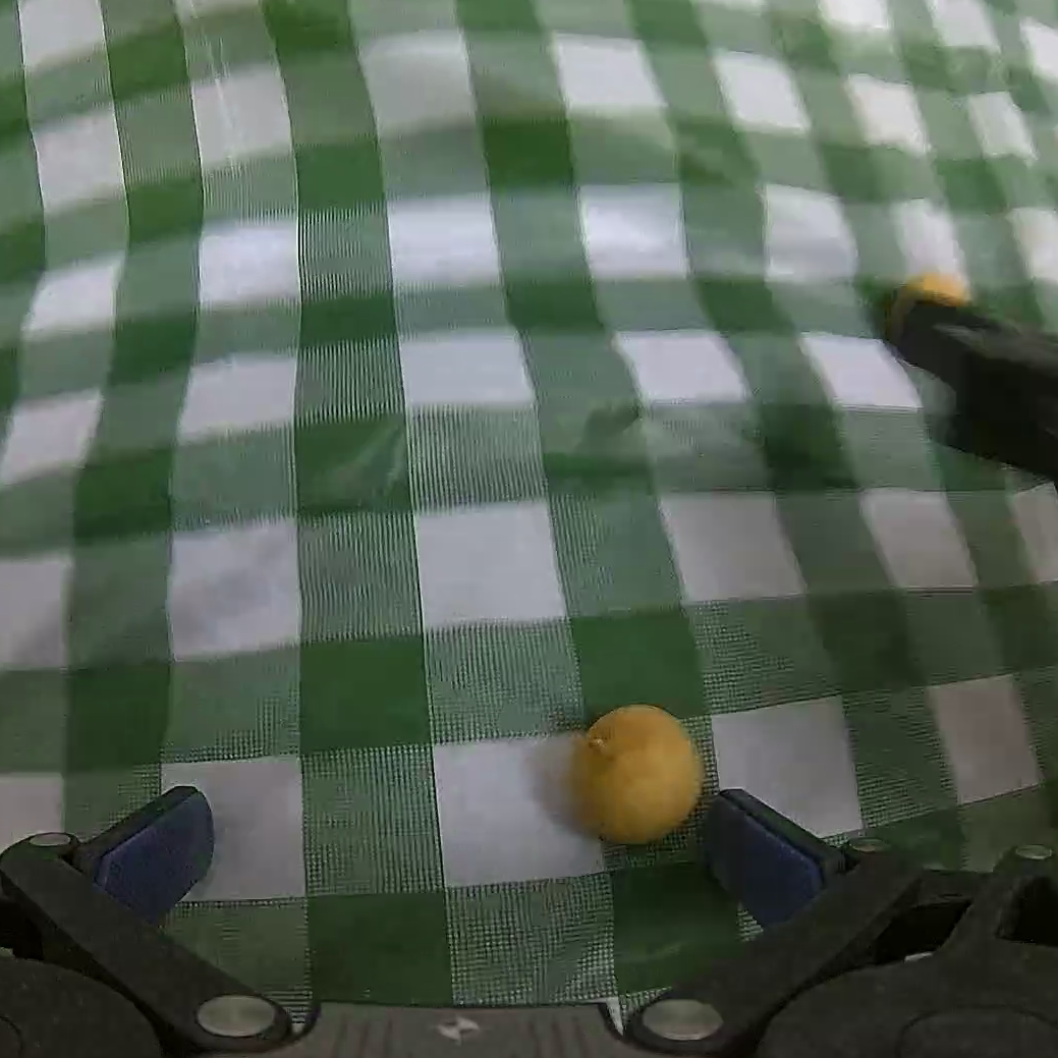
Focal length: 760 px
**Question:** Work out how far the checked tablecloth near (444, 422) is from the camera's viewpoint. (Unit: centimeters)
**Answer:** 19.1 centimetres

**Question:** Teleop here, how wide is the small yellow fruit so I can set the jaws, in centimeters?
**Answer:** 2.8 centimetres

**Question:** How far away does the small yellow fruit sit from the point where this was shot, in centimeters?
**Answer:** 13.6 centimetres

